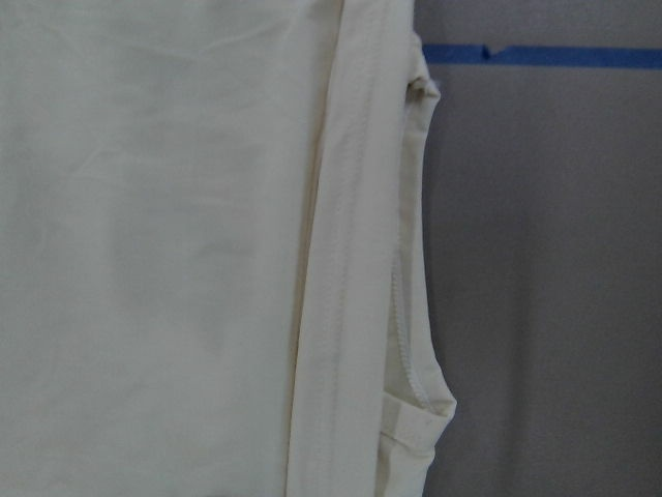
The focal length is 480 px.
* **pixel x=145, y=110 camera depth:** 0.24 m
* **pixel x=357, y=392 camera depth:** 0.23 m
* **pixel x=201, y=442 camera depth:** 0.24 m
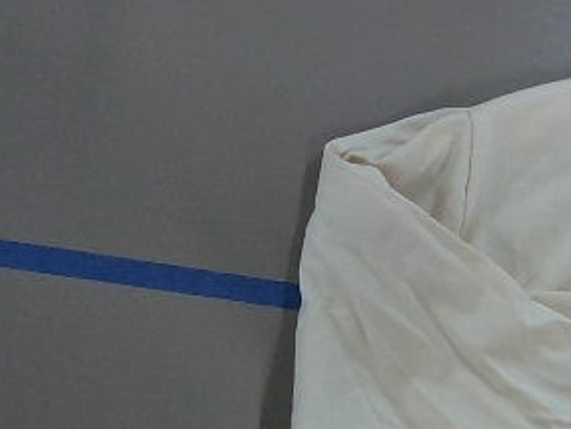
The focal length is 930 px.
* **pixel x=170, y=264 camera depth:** 0.30 m
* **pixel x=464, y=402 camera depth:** 0.30 m
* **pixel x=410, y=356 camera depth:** 0.30 m
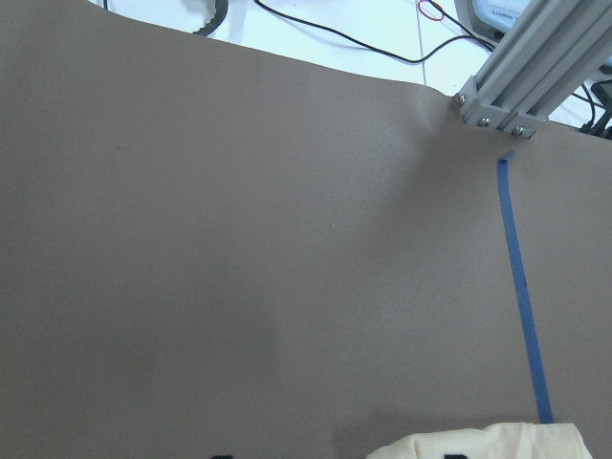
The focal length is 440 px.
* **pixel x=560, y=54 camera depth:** 0.30 m
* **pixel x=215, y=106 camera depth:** 0.31 m
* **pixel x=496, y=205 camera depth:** 0.34 m
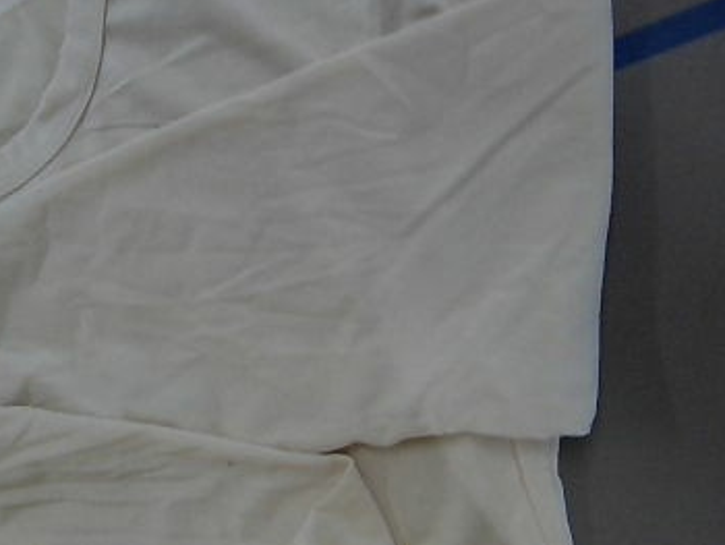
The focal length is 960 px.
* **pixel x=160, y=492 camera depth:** 0.39 m
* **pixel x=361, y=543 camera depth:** 0.37 m
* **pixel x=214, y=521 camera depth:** 0.38 m
